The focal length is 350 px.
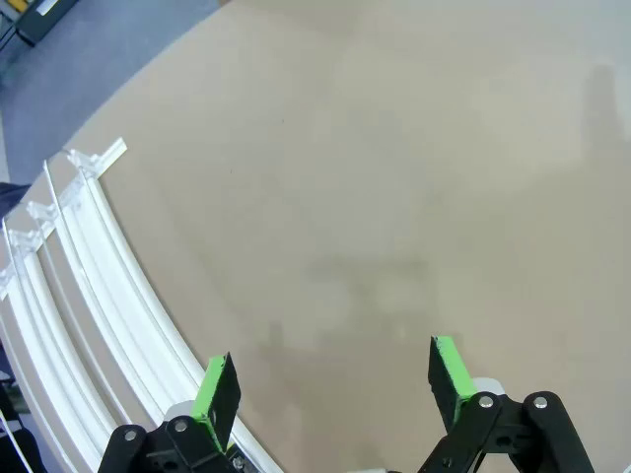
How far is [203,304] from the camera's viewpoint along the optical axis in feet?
0.852

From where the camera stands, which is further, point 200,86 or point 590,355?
point 200,86

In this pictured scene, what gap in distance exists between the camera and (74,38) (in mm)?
1183

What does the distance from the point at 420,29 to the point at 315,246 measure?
21.7 cm

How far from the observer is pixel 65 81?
1.145 m

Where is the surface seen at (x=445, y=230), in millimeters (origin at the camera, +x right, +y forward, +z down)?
(87, 243, -18)

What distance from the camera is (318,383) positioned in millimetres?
241

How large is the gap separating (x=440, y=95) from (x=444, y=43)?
5.8cm

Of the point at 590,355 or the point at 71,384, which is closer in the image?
the point at 590,355

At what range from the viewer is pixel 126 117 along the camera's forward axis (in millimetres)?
295

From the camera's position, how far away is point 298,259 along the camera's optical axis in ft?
0.834

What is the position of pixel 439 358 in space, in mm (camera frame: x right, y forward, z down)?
(42, 120, 37)

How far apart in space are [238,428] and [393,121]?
261 mm

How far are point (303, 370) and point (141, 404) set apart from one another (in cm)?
14.5

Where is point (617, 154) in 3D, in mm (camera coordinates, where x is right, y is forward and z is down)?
(260, 228, -89)

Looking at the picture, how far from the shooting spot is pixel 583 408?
20.9cm

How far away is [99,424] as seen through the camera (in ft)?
0.836

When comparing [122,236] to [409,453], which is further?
[122,236]

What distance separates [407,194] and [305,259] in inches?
3.45

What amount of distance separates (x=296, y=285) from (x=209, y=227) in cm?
8.3

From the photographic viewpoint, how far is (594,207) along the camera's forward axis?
0.228 metres
